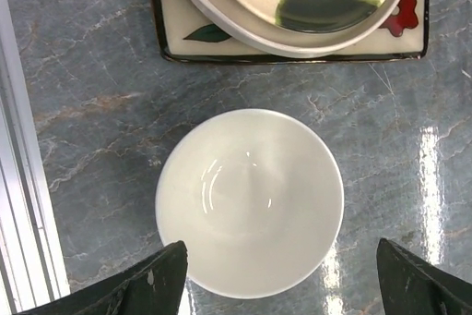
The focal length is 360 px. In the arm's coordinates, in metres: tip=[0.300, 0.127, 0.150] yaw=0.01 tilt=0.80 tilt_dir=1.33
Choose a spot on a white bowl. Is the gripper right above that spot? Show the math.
White bowl: at (250, 188)
Where the gripper would land: (241, 211)
Gap right in the image ≈ 0.007 m
Gap up in the image ≈ 0.016 m
Image right, in the arm's axes = (cos(yaw), sin(yaw)) = (cos(0.01), sin(0.01)) = (1.000, 0.010)
Image up, in the arm's axes = (-sin(yaw), cos(yaw)) = (-0.010, 1.000)
Move = gap right × image right + gap up × image up = 0.007 × (1.000, 0.010) + 0.016 × (-0.010, 1.000) = (0.007, 0.016) m
Target = tip + move = (0.300, 0.127) + (0.007, 0.016) = (0.307, 0.143) m
Distance to move = √(0.007² + 0.016²) = 0.017 m
Lined up (within 0.02 m)? 0.017 < 0.02, so yes
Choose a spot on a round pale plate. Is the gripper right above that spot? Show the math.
Round pale plate: at (303, 6)
Where the gripper would land: (241, 211)
Gap right in the image ≈ 0.041 m
Gap up in the image ≈ 0.140 m
Image right, in the arm's axes = (cos(yaw), sin(yaw)) = (cos(0.01), sin(0.01)) = (1.000, 0.010)
Image up, in the arm's axes = (-sin(yaw), cos(yaw)) = (-0.010, 1.000)
Move = gap right × image right + gap up × image up = 0.041 × (1.000, 0.010) + 0.140 × (-0.010, 1.000) = (0.040, 0.140) m
Target = tip + move = (0.300, 0.127) + (0.040, 0.140) = (0.340, 0.267) m
Distance to move = √(0.040² + 0.140²) = 0.146 m
Lined up (within 0.02 m)? 0.146 ≥ 0.02, so no
